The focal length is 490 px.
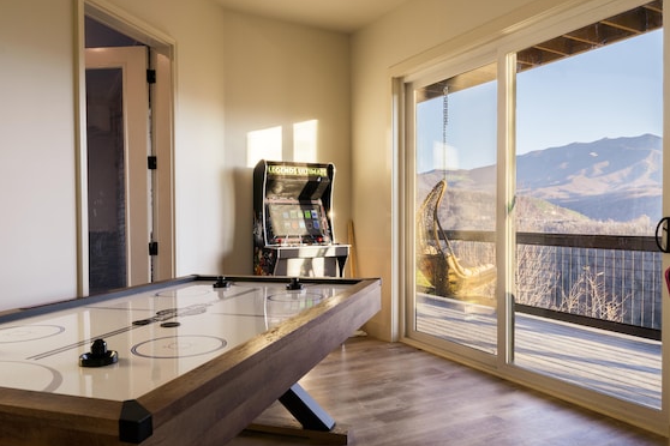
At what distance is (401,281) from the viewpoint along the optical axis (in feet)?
14.9

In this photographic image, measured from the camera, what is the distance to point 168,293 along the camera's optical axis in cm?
231

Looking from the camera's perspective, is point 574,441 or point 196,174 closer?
point 574,441

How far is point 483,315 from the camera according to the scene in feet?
12.5

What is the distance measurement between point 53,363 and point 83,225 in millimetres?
1934

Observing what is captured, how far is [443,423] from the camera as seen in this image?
2662 millimetres

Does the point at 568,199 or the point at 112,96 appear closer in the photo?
the point at 568,199

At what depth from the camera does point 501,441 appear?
2.45 metres

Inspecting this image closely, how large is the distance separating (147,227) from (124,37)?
2143 mm

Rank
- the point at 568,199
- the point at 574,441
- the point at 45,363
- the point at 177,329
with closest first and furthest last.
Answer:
the point at 45,363 → the point at 177,329 → the point at 574,441 → the point at 568,199

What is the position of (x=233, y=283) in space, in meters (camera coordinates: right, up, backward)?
(-0.55, -0.33, -2.64)

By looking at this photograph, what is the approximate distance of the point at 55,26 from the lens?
2.69 meters

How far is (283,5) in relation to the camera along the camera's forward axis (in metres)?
4.35

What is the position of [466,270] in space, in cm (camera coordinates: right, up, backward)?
(104, -38, -394)

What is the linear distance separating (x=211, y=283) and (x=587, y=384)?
232 centimetres

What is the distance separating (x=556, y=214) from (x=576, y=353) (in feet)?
2.91

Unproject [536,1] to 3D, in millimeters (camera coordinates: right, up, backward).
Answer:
(1239, 1366, -3115)

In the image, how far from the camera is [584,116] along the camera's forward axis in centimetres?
306

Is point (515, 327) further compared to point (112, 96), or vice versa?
point (112, 96)

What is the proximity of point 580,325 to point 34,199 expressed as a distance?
3.26 metres

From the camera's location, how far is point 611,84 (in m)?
2.89

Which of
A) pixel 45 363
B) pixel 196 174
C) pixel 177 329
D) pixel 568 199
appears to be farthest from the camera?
pixel 196 174

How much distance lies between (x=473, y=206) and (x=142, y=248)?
2.62 m
